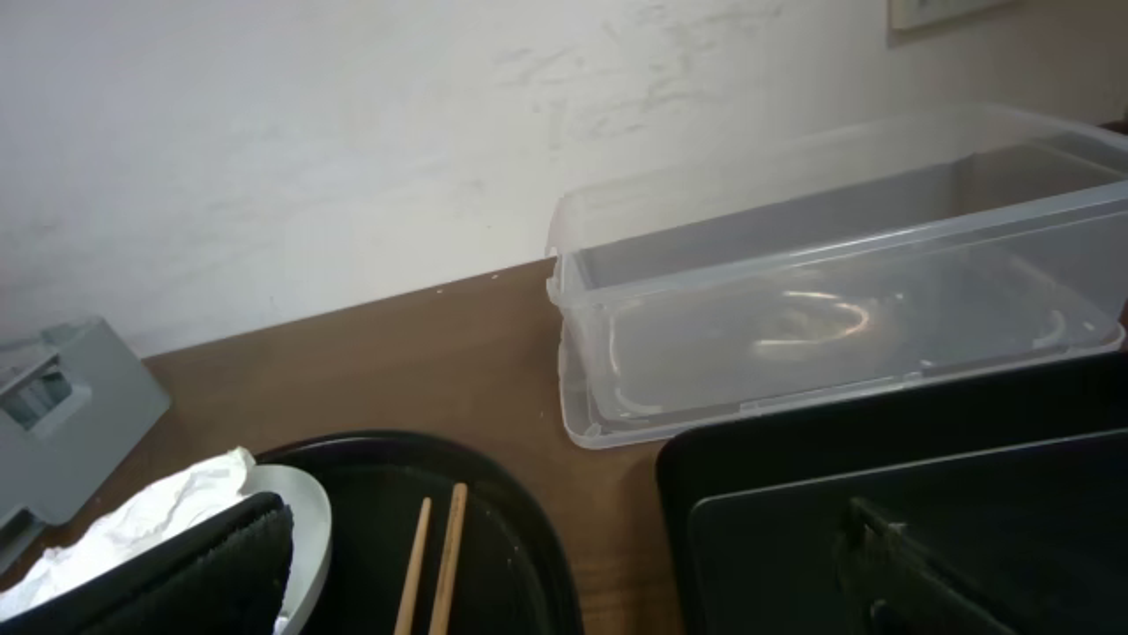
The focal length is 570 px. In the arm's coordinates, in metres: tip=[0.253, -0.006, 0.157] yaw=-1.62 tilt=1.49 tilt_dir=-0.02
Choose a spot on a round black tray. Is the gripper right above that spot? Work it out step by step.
Round black tray: pixel (378, 470)
Where the gripper would land: below the image
Error right in the image ≈ -0.170 m
Error up in the image ≈ 0.214 m
Image right, in the arm's axes = (cos(yaw), sin(yaw)) = (cos(-1.62), sin(-1.62)) = (-0.049, -0.999)
Image up, in the arm's axes = (-sin(yaw), cos(yaw)) = (0.999, -0.049)
Move = error right × image right + error up × image up = -0.170 × (-0.049, -0.999) + 0.214 × (0.999, -0.049) = (0.222, 0.159) m
New position = tip + move = (0.253, -0.006) + (0.222, 0.159) = (0.475, 0.153) m
Distance to move = √(0.222² + 0.159²) = 0.273 m
Lined up (within 0.02 m)? 0.273 ≥ 0.02, so no
